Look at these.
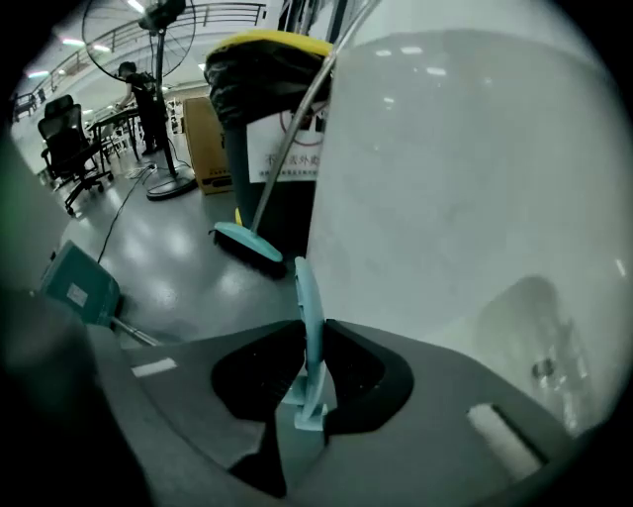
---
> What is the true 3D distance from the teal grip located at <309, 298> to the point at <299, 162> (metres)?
0.303
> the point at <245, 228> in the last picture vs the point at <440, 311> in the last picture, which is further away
point at <245, 228> in the last picture
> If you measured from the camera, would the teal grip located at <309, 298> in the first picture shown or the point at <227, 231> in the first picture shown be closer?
teal grip located at <309, 298> in the first picture shown
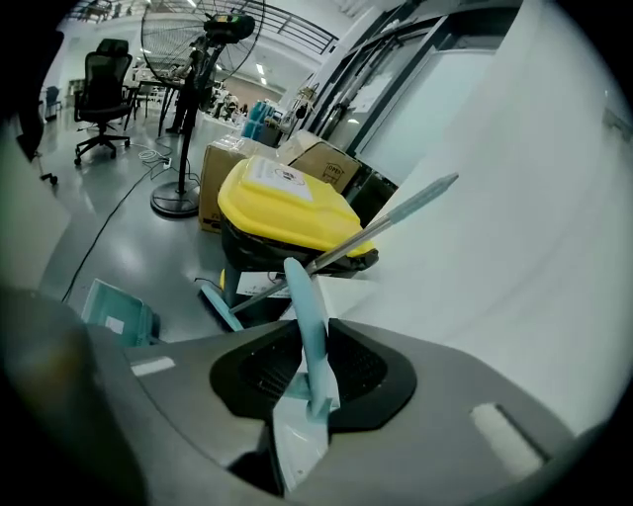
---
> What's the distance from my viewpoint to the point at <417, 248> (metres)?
0.298
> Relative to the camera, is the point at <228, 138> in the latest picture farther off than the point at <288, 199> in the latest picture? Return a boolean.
true
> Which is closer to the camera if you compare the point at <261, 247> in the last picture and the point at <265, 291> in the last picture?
point at <261, 247> in the last picture
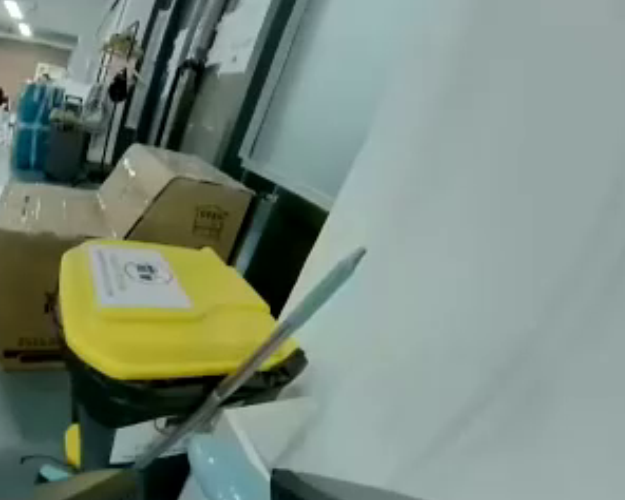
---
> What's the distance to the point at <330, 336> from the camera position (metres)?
0.528
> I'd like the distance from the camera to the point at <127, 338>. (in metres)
0.352
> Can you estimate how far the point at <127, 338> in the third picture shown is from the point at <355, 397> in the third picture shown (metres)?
0.358
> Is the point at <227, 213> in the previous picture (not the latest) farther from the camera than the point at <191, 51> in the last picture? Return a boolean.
false
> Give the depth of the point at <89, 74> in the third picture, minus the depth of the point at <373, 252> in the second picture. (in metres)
2.818
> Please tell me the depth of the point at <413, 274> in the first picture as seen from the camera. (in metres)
0.119
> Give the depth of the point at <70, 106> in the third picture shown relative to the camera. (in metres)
2.521
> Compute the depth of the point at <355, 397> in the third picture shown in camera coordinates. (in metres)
0.481
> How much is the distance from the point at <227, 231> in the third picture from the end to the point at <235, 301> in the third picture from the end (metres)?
0.204
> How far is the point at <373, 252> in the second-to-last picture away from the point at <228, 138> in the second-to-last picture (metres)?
0.955
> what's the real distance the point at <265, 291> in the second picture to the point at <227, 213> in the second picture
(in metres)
0.202
